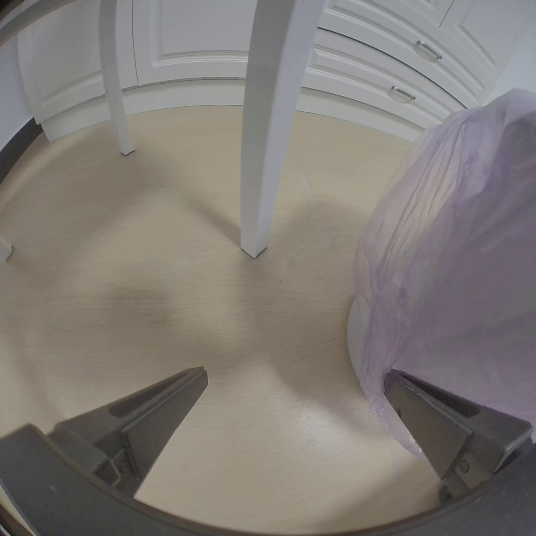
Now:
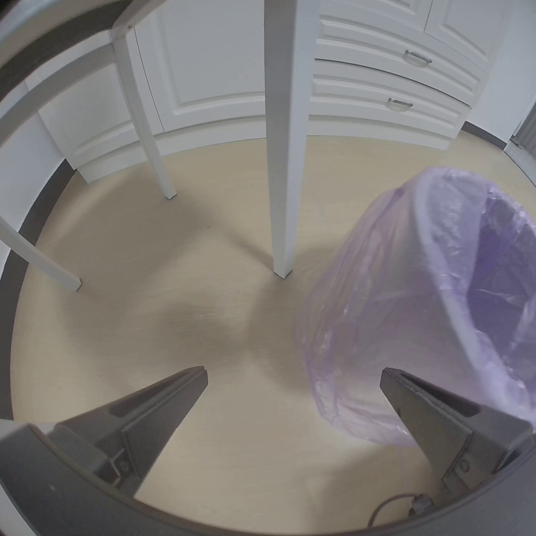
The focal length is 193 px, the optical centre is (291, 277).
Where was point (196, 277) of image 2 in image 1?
[134, 248]
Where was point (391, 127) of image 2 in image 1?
[388, 117]
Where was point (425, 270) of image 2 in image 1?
moved
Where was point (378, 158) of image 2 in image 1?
[372, 144]
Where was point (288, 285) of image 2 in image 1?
[259, 267]
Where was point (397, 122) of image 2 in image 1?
[395, 113]
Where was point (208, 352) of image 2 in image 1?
[138, 355]
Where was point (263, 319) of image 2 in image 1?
[220, 312]
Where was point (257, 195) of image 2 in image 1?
[232, 157]
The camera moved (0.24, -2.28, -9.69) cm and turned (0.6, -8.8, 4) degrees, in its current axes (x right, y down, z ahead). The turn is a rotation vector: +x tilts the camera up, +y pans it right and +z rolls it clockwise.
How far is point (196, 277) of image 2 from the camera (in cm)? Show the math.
In image 1: (134, 248)
Lens distortion: too large to triangulate
Depth ≈ 33.6 cm
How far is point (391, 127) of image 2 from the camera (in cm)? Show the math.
In image 1: (388, 117)
Lens distortion: too large to triangulate
Depth ≈ 58.3 cm
